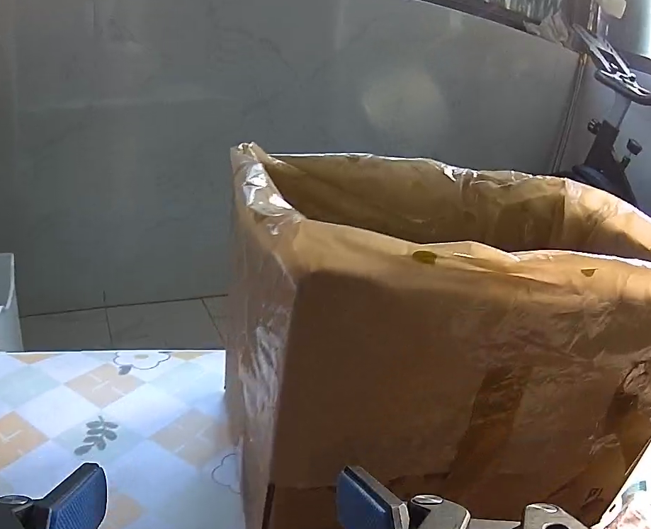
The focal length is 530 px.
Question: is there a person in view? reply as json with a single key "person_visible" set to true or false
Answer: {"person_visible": false}

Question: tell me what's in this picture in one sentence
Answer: a big open cardboard box lined with clear plastic stands by a table with a checkered floral cover, with gripper fingers at the bottom edge, a grey wall behind and what looks like an exercise bike in the back right corner.

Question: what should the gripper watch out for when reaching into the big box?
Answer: don't snag the loose plastic on the rim

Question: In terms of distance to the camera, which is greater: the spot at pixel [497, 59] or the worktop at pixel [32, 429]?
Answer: The spot at pixel [497, 59].

